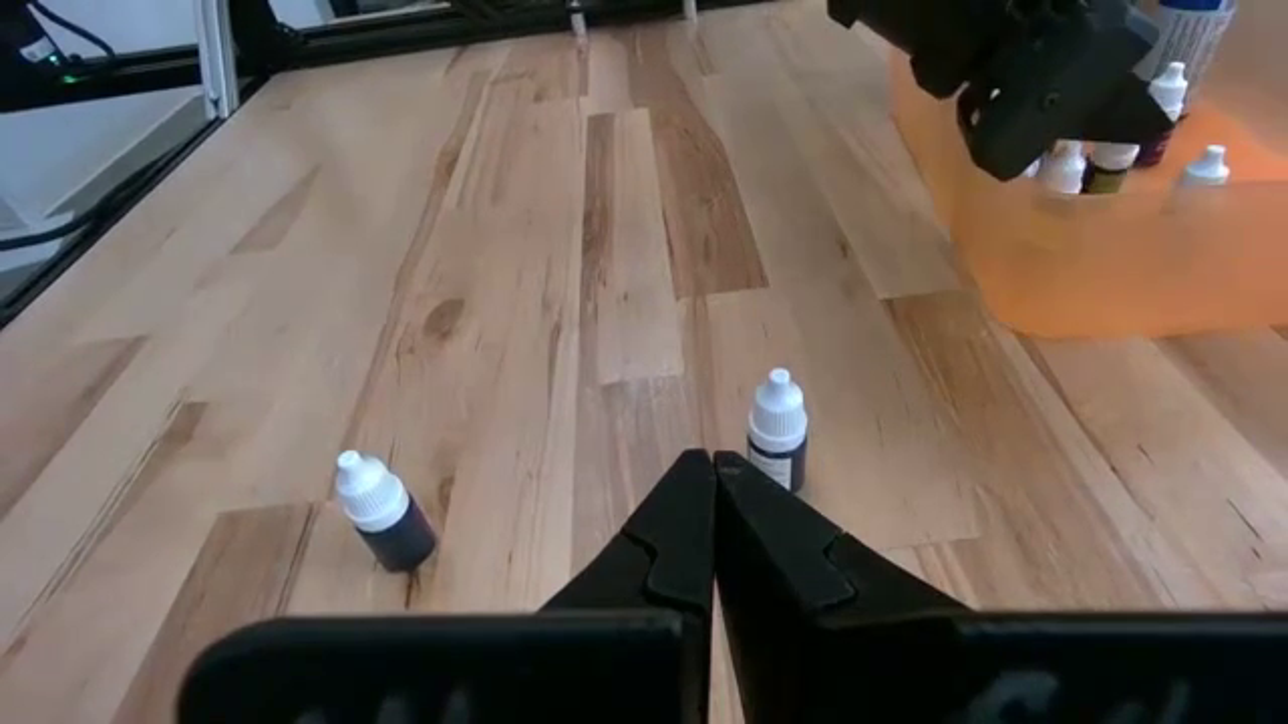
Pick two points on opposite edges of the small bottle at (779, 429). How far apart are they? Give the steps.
True size ≈ 1.7 cm
Edge pixels: (750, 427), (806, 431)
Apparent size = √((806 - 750)² + (431 - 427)²) = 56 px
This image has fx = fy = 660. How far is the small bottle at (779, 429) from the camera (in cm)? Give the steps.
Depth = focal length × true size / apparent size = 660 × 1.7 / 56 = 20.0 cm
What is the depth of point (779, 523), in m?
0.077
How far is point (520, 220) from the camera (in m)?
0.372
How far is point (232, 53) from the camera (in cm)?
57.4
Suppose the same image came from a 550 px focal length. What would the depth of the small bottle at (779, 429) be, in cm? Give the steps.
Depth = focal length × true size / apparent size = 550 × 1.7 / 56 = 16.7 cm
